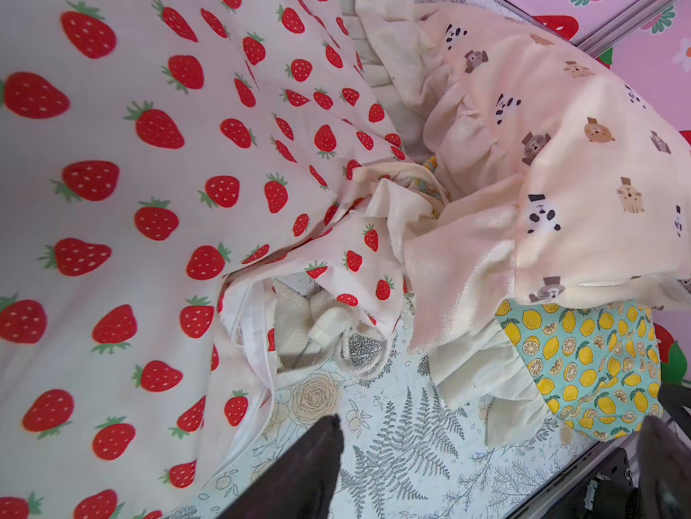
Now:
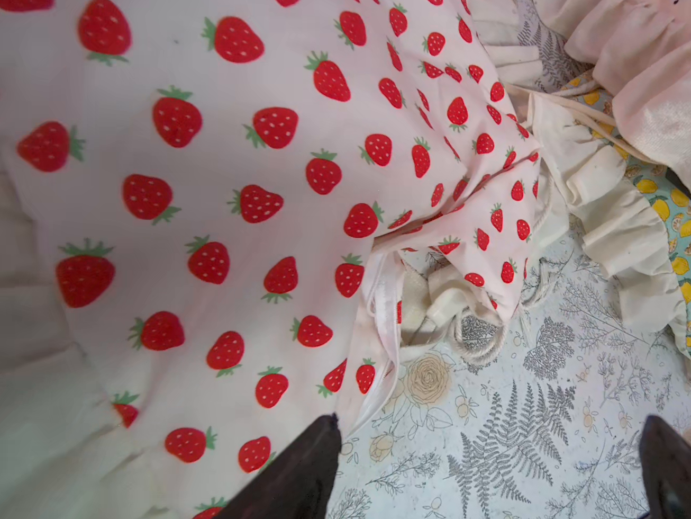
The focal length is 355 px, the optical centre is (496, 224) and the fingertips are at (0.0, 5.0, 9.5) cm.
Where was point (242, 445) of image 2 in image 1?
[78, 503]
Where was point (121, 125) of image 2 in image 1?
out of view
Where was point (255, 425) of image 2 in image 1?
[96, 480]
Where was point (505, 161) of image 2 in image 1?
[378, 183]
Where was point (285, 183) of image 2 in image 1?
[110, 233]
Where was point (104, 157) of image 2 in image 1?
out of view
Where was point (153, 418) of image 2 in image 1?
out of view
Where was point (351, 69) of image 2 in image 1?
[184, 115]
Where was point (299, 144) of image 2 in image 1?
[123, 195]
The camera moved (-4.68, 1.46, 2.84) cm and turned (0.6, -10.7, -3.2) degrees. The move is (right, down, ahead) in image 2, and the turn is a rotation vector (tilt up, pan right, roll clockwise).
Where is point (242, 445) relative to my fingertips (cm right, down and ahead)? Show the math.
In image 1: (78, 503)
Lens distortion: small
With the camera's turn undone = (78, 503) rotated by (-0.6, 10.7, 3.2) degrees = (195, 442)
Shift in x = 195 - 242 = -47 px
Pixels from centre = 195 - 496 = -301 px
Depth = (focal length * move right - pixels from centre * move ahead) / shift = (355 * (-4.68) - (-301) * 2.84) / (-47) = (-1661.4 - (-854.84)) / (-47) = -806.56 / (-47) = 17.2 cm
Right of the camera ≈ -12.4 cm
Down from the camera ≈ 10.1 cm
From the fingertips = (right, down, depth) - fingertips = (-12.4, 10.1, 17.2) - (0.0, 5.0, 9.5) = (-12.4, 5.1, 7.7) cm
Between the fingers? no
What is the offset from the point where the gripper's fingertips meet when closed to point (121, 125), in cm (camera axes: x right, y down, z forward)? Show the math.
In image 1: out of view, so can't triangulate
Estimated depth ≈ 12.8 cm
Right of the camera ≈ -13.5 cm
Down from the camera ≈ -3.4 cm
From the fingertips = (right, down, depth) - fingertips = (-13.5, -3.4, 12.8) - (0.0, 5.0, 9.5) = (-13.5, -8.4, 3.3) cm
Between the fingers? no
